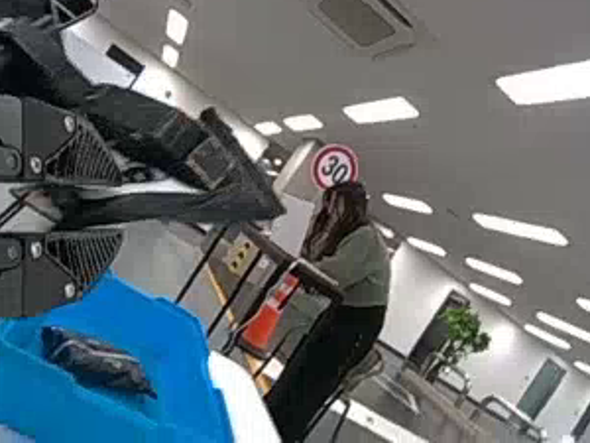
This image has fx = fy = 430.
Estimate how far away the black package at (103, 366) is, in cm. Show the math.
Physical size: about 12.3 cm
Edges: (43, 346), (149, 382)
Apparent size = sqrt((149 - 43)^2 + (382 - 346)^2) = 112 px
Depth = focal length * physical size / apparent size = 430 * 12.3 / 112 = 47.2 cm
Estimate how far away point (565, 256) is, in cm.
467.2
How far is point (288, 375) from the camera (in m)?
2.110
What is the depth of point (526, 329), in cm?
663.2
